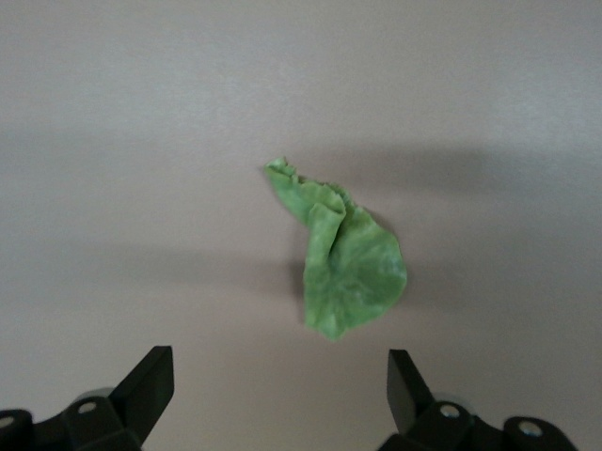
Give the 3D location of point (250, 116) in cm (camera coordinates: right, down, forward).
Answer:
(-3.8, -8.1, 26.3)

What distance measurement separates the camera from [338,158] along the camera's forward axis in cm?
26.8

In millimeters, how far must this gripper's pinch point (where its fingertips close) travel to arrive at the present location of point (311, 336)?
146

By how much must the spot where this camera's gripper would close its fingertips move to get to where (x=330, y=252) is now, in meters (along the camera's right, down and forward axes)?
(0.031, -0.045, 0.116)

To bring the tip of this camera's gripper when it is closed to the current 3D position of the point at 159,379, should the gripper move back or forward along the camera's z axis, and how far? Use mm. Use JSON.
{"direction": "back", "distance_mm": 27}

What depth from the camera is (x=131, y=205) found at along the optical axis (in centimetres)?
28.4

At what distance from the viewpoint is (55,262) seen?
0.300m

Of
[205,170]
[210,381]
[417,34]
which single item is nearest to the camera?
[417,34]

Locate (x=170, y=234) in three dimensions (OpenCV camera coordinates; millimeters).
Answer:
(-106, 4, 289)

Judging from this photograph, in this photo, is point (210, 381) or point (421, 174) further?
point (210, 381)

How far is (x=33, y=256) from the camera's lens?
11.78 inches

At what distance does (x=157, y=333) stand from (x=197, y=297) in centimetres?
5.1

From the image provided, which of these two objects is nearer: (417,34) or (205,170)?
(417,34)

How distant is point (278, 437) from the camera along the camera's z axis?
0.334 metres

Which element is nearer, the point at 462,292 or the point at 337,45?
the point at 337,45

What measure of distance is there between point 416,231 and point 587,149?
132 millimetres

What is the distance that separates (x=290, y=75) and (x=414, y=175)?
0.375ft

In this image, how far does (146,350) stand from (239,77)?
9.49 inches

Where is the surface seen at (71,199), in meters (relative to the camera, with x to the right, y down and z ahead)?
(-0.184, -0.024, 0.285)

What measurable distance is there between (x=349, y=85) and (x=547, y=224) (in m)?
0.181

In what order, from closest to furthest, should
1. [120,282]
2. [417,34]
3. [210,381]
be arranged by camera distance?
[417,34] < [120,282] < [210,381]

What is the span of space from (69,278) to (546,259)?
385 millimetres

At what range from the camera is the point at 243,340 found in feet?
1.018

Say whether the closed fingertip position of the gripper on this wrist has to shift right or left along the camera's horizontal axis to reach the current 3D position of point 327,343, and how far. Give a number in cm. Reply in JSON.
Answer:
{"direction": "right", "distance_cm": 3.0}

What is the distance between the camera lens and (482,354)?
0.303 m

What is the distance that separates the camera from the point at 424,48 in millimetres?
246

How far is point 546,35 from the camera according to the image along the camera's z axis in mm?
240
